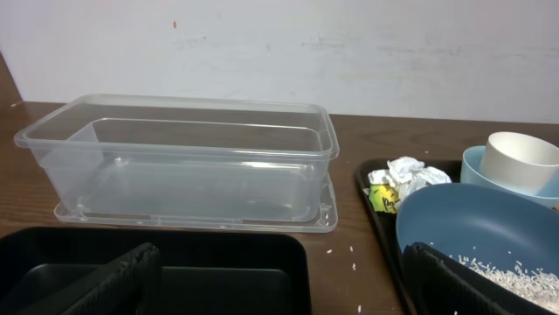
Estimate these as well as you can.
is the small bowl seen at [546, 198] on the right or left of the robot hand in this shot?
Right
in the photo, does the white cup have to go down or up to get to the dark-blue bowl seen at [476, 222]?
Down
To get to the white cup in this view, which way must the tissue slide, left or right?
Right
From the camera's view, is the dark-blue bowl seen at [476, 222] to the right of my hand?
Yes
